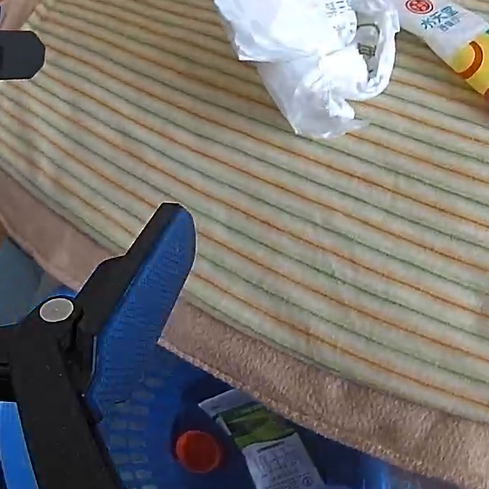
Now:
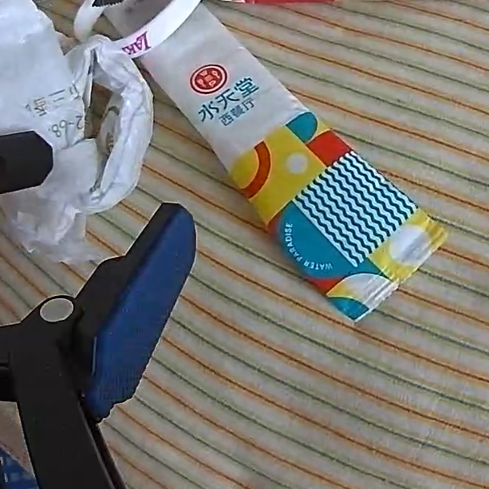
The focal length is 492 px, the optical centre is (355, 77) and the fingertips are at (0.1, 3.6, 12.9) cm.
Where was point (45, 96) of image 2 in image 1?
[334, 3]
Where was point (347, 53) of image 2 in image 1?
out of view
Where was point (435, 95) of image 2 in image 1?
out of view
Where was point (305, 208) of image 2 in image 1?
out of view
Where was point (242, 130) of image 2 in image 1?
[457, 34]
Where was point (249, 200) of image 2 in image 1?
[466, 80]
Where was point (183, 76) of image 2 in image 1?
[400, 4]
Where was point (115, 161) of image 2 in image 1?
[383, 57]
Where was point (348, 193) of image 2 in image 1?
out of view
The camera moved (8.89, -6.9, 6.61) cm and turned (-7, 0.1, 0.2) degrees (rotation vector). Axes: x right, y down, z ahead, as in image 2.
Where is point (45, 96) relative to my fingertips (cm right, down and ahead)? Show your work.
Same point in image 1: (334, 3)
Lens distortion: too large to triangulate
Depth by eye ≈ 14.3 cm
Right of the camera ≈ -10.5 cm
Down from the camera ≈ 0.6 cm
Offset = (right, down, depth) − fingertips = (-10.5, 0.6, 14.3) − (0.1, 3.6, 12.9) = (-10.6, -3.0, 1.4) cm
Would the fingertips close on that exact spot? no
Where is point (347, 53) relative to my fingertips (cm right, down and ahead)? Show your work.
Same point in image 1: out of view, so can't triangulate
Depth by eye ≈ 19.8 cm
Right of the camera = (x − centre x) × depth / focal length = (347 − 355) × 19.8 / 492 = -0.3 cm
Down from the camera = (y − centre y) × depth / focal length = (53 − 77) × 19.8 / 492 = -1.0 cm
Offset = (right, down, depth) − fingertips = (-0.3, -1.0, 19.8) − (0.1, 3.6, 12.9) = (-0.4, -4.6, 6.9) cm
Would the fingertips close on that exact spot? no
